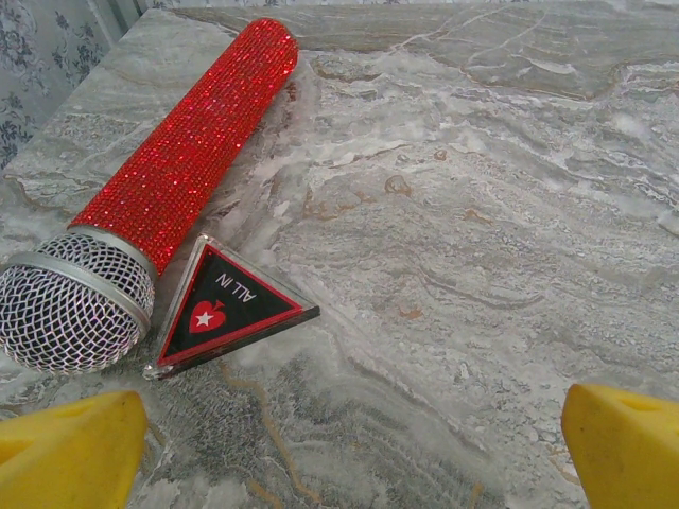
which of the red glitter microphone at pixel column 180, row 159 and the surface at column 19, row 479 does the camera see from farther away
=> red glitter microphone at pixel column 180, row 159
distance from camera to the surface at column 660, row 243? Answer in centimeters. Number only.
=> 18.5
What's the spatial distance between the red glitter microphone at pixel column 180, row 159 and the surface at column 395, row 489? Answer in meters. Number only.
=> 0.157
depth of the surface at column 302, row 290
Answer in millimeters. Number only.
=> 182
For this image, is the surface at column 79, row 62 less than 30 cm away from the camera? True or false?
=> False.
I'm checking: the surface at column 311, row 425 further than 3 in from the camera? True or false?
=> True.
